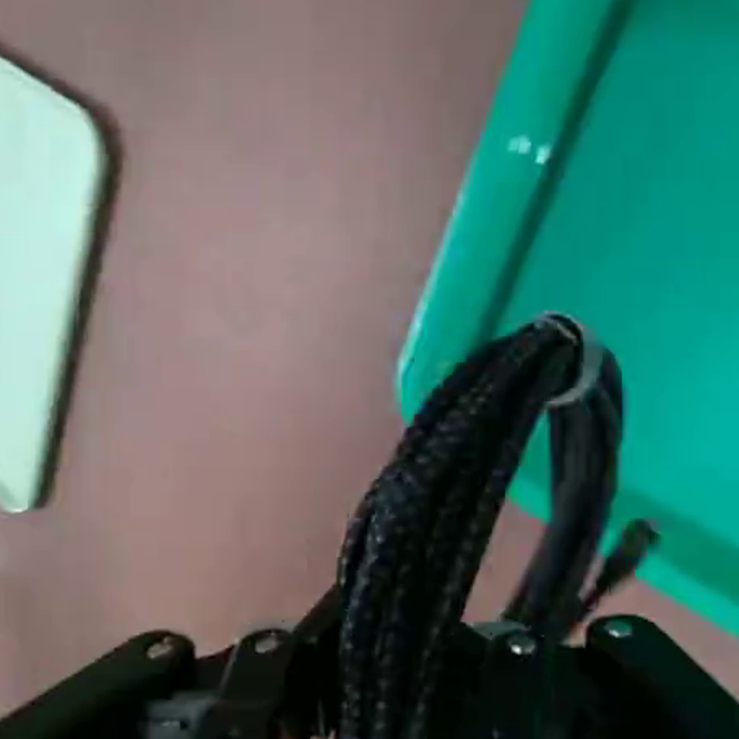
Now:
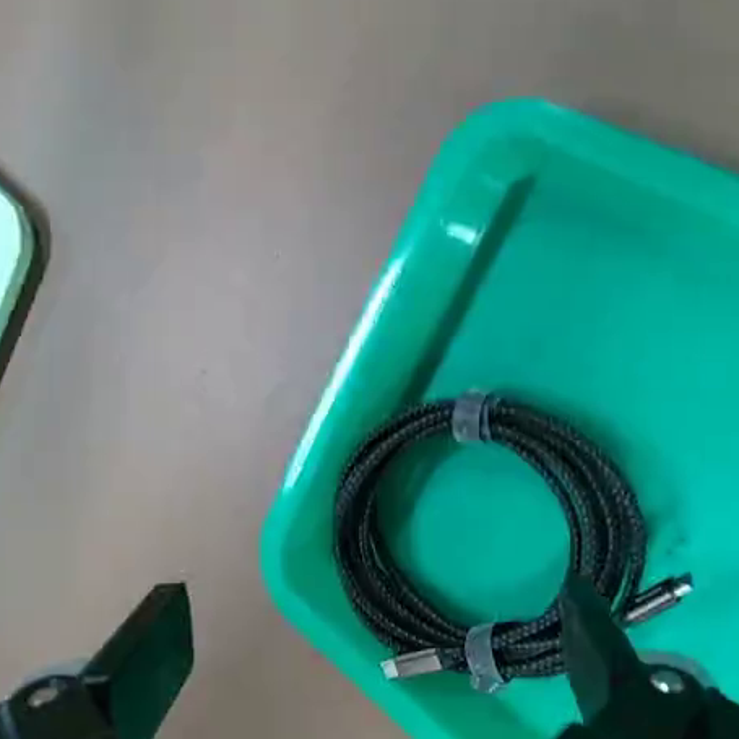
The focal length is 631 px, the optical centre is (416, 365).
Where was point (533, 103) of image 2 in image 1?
out of view
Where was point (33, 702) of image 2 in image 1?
on the gripper
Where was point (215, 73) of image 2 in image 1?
out of view
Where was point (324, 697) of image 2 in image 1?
hidden
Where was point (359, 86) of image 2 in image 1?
out of view
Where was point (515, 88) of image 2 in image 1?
out of view
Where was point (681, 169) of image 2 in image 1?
out of view
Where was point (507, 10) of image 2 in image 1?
out of view
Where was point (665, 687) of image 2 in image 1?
on the gripper
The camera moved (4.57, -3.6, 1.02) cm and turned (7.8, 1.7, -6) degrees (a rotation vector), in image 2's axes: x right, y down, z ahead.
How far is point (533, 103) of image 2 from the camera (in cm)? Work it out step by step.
Match in image 1: out of view, so can't triangulate
Depth by eye: about 25.6 cm
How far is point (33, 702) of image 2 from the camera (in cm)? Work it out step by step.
Match in image 1: it moves with the camera, so can't triangulate
Depth by eye: about 9.2 cm
